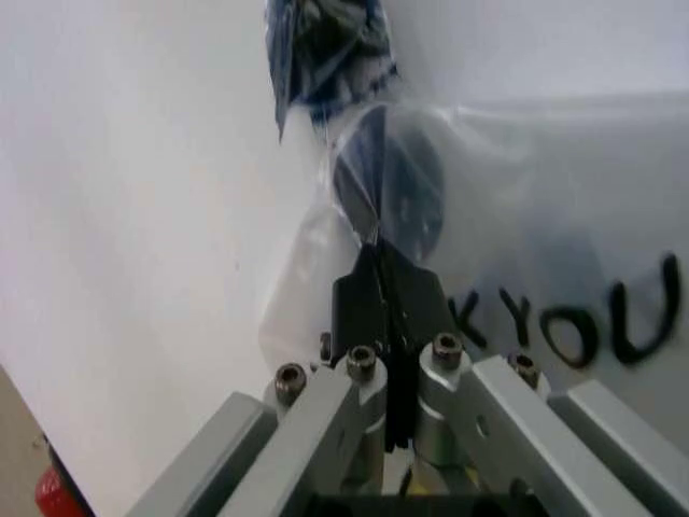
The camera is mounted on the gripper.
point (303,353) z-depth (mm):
227
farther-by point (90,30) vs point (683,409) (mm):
113
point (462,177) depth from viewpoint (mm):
143
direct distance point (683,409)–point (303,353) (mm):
181
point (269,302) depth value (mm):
229
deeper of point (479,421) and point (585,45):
point (585,45)
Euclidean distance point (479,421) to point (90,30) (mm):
299
